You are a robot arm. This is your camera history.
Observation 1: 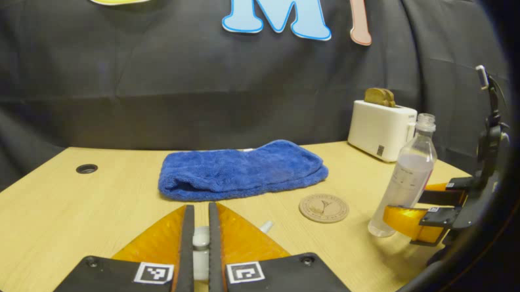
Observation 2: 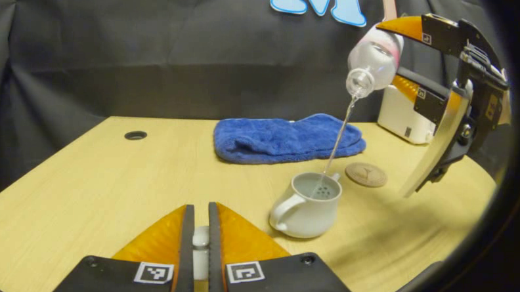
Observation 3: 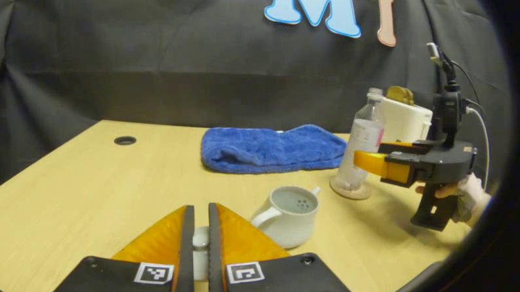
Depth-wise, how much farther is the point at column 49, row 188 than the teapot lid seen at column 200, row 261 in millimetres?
~123 millimeters.
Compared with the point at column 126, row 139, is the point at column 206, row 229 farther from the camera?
No.
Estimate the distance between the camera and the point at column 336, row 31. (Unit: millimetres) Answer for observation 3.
~612 millimeters.
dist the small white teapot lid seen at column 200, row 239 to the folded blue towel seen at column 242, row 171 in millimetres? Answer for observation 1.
~345 millimeters.
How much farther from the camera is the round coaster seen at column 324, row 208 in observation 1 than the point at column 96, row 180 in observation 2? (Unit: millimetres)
112 millimeters.
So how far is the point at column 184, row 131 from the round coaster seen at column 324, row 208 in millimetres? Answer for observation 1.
~445 millimeters.
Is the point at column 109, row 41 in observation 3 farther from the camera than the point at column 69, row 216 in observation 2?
Yes.
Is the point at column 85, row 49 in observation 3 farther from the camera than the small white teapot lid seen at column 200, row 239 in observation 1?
Yes.
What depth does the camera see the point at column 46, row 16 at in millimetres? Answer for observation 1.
~241 millimeters.
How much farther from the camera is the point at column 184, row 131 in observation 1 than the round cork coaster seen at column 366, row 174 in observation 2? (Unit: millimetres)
181 millimeters.
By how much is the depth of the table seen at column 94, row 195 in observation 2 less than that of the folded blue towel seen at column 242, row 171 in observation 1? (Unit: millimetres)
214 millimeters.
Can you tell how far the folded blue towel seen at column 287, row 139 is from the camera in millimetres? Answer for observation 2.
~472 millimeters.
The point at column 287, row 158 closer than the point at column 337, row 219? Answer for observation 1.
No.
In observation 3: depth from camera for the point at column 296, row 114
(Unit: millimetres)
~714 millimeters.
